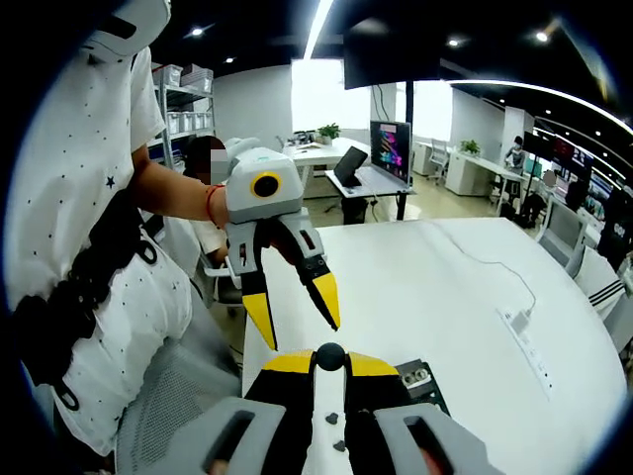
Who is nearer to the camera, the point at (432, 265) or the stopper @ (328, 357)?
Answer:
The stopper @ (328, 357)
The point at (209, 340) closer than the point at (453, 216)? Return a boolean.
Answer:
True
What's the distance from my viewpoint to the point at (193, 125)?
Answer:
168.8 cm
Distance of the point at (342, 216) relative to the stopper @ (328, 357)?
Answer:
243.9 cm
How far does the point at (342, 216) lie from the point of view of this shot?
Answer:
249.7 cm
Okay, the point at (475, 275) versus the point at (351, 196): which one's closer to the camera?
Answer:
The point at (475, 275)
